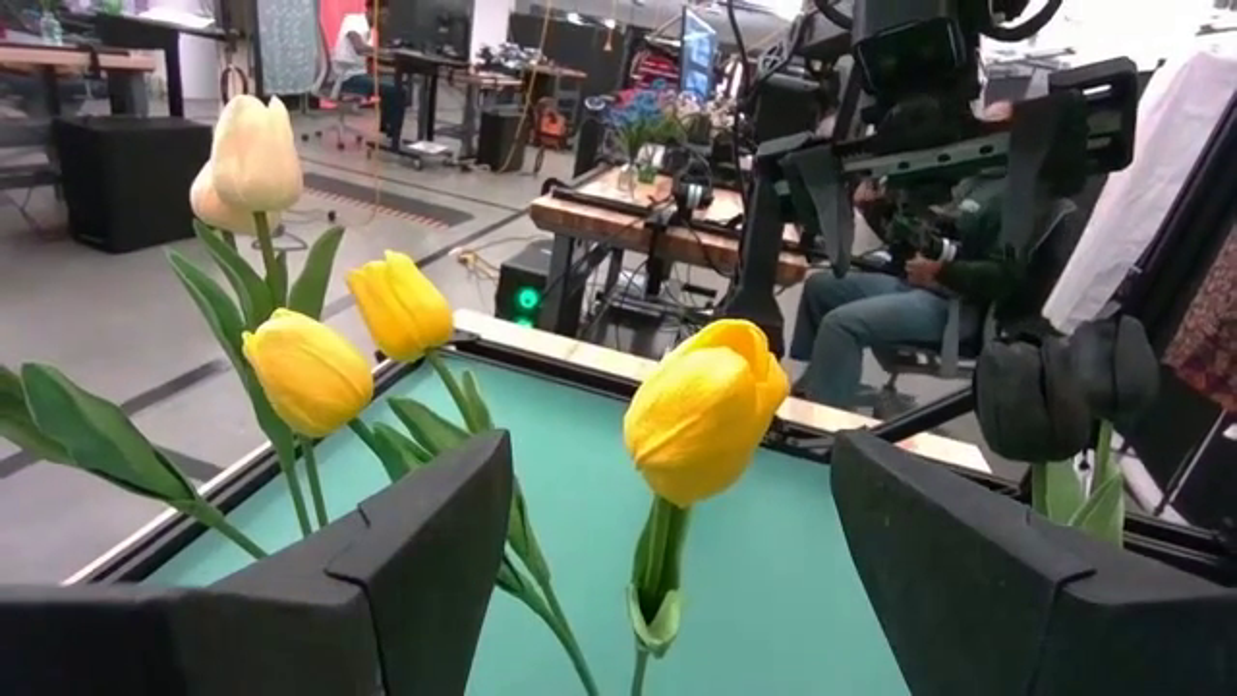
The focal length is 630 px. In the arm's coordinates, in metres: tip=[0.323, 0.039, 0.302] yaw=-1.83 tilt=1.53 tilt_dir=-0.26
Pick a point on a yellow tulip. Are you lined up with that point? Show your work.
Yellow tulip: pixel (710, 395)
Where the gripper would land if it went straight down: below the image
Error right in the image ≈ 0.010 m
Error up in the image ≈ 0.030 m
Image right, in the arm's axes = (cos(yaw), sin(yaw)) = (cos(-1.83), sin(-1.83)) = (-0.256, -0.967)
Image up, in the arm's axes = (-sin(yaw), cos(yaw)) = (0.967, -0.256)
Move = error right × image right + error up × image up = 0.010 × (-0.256, -0.967) + 0.030 × (0.967, -0.256) = (0.026, -0.017) m
Goal = tip + move = (0.323, 0.039) + (0.026, -0.017) = (0.349, 0.022) m
Distance to move = √(0.026² + (-0.017)²) = 0.031 m
Lined up (within 0.02 m)? 0.031 ≥ 0.02, so no
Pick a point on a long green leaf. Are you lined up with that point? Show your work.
Long green leaf: pixel (84, 422)
Where the gripper would land if it went straight down: below the image
Error right in the image ≈ -0.167 m
Error up in the image ≈ 0.073 m
Image right, in the arm's axes = (cos(yaw), sin(yaw)) = (cos(-1.83), sin(-1.83)) = (-0.256, -0.967)
Image up, in the arm's axes = (-sin(yaw), cos(yaw)) = (0.967, -0.256)
Move = error right × image right + error up × image up = -0.167 × (-0.256, -0.967) + 0.073 × (0.967, -0.256) = (0.113, 0.143) m
Goal = tip + move = (0.323, 0.039) + (0.113, 0.143) = (0.436, 0.182) m
Distance to move = √(0.113² + 0.143²) = 0.182 m
Lined up (within 0.02 m)? 0.182 ≥ 0.02, so no
